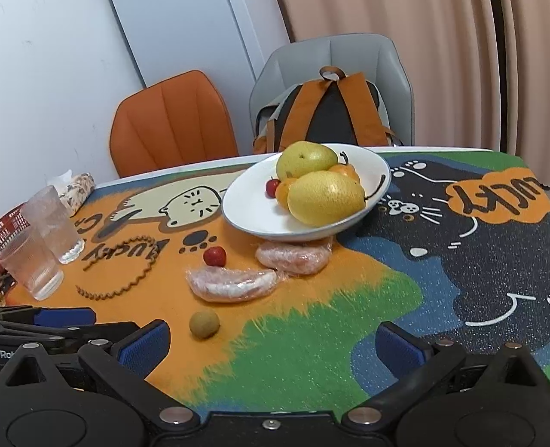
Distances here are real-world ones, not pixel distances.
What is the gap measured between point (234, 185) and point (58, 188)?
555mm

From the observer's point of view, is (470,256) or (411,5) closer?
(470,256)

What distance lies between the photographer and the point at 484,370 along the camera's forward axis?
71 mm

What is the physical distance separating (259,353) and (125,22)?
1365mm

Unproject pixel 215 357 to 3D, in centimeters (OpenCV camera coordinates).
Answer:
(-5.3, 11.7, 26.1)

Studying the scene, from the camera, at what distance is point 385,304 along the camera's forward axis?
26.0cm

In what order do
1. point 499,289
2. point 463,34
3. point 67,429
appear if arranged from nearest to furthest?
point 67,429
point 499,289
point 463,34

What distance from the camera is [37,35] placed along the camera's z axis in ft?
2.39

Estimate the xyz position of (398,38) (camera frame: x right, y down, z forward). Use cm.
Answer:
(55.6, -84.8, 119.8)

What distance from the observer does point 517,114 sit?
114.5 cm

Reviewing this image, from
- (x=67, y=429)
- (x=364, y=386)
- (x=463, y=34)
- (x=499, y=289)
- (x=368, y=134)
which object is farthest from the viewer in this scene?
(x=463, y=34)

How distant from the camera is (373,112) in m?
0.69

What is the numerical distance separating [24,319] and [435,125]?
1.66 m

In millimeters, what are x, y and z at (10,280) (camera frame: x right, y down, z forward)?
(-567, 110, 504)

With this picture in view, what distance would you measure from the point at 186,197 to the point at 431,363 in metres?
0.51

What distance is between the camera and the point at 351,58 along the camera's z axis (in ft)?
2.55

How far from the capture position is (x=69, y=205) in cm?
64.4

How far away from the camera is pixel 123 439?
4.3 cm

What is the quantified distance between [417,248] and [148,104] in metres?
1.15

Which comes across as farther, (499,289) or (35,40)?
(35,40)

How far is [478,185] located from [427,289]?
0.632ft

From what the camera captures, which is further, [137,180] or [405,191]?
[137,180]

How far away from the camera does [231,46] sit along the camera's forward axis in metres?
1.03
